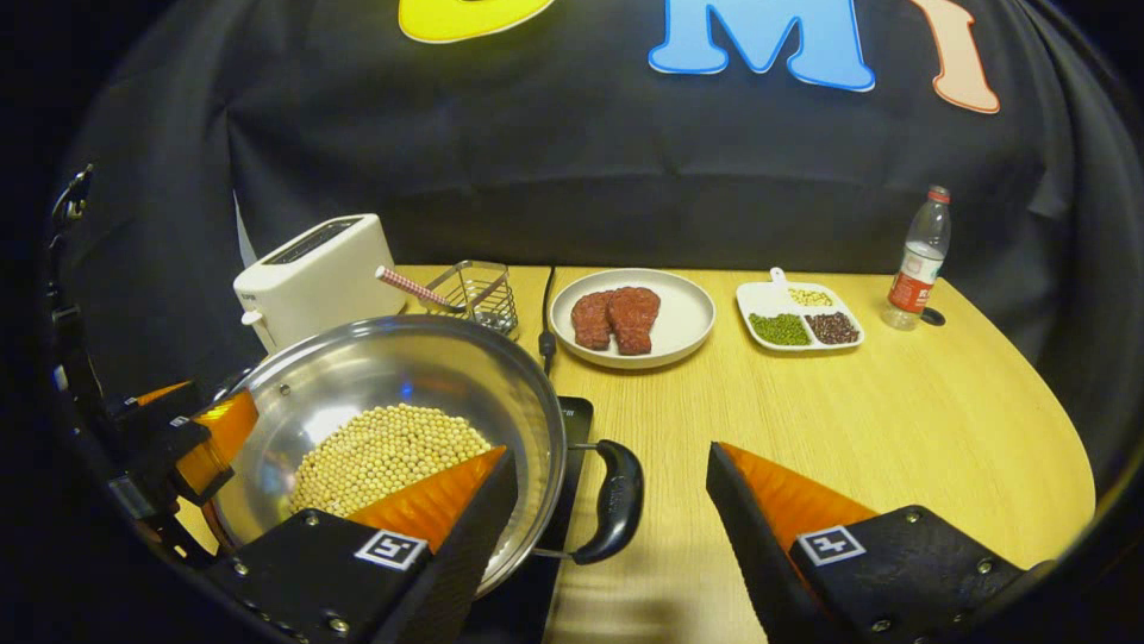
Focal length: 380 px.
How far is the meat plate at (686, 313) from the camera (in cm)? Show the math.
Real span ≈ 20.9 cm
Edge pixels: (549, 318), (714, 318)
Apparent span = 714 - 549 = 165 px
Depth = focal length · real span / apparent span = 380 · 20.9 / 165 = 48.1 cm
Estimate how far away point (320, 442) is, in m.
0.234
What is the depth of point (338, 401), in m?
0.267
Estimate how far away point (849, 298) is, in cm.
51.9
